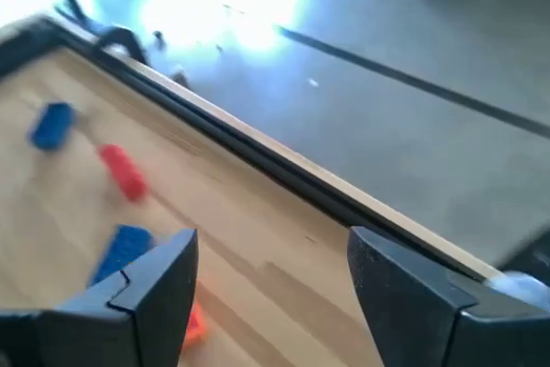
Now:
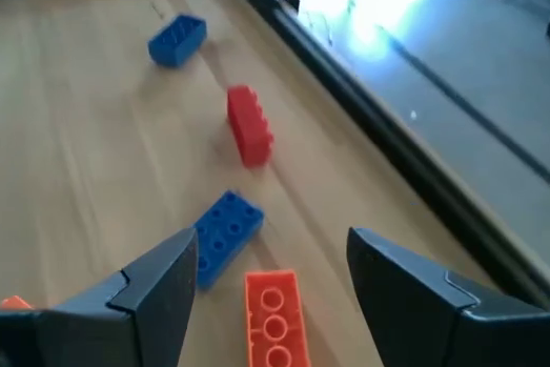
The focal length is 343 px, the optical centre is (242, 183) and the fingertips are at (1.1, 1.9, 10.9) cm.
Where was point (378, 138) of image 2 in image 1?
[226, 143]
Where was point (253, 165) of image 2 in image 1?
[136, 199]
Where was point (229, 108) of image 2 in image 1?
[108, 164]
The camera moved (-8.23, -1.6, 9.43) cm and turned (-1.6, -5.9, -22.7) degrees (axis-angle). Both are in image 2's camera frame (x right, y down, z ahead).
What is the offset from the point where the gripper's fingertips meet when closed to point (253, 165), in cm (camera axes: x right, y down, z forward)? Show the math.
Same point in image 1: (136, 199)
Lens distortion: small
With the camera's turn undone = (136, 199) rotated by (1.6, 5.9, 22.7) degrees = (177, 155)
Shift in x = 177 − 253 = -76 px
Pixels from centre = 177 − 242 = -65 px
Depth = (focal length × move right − pixels from centre × move ahead) / shift = (343 × (-8.23) − (-65) × 9.43) / (-76) = (-2822.89 − (-612.95)) / (-76) = -2209.94 / (-76) = 29.1 cm
Right of the camera = (x − centre x) × depth / focal length = (253 − 242) × 29.1 / 343 = 0.9 cm
Down from the camera = (y − centre y) × depth / focal length = (165 − 183) × 29.1 / 343 = -1.5 cm
From the fingertips = (right, down, depth) − fingertips = (0.9, -1.5, 29.1) − (1.1, 1.9, 10.9) = (-0.2, -3.4, 18.2) cm
Between the fingers? no
